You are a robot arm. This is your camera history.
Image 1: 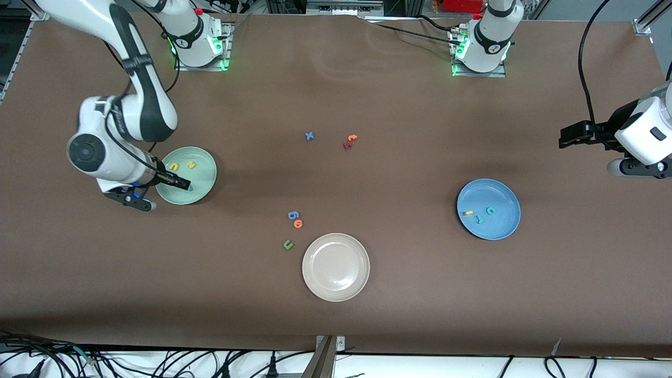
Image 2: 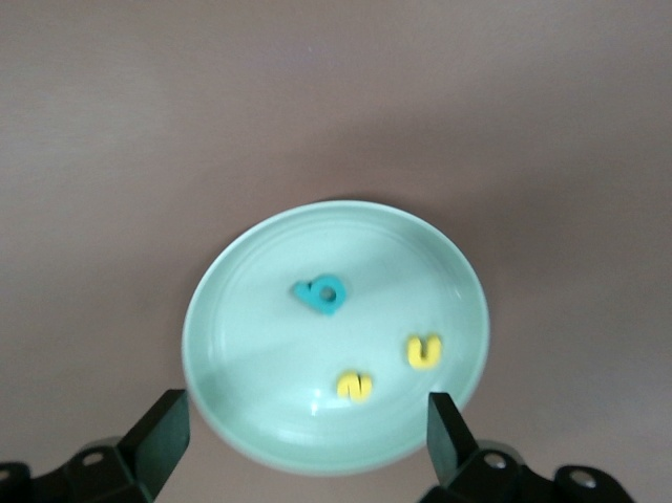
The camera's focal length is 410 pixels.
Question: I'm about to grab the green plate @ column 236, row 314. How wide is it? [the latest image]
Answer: ~19.7 cm

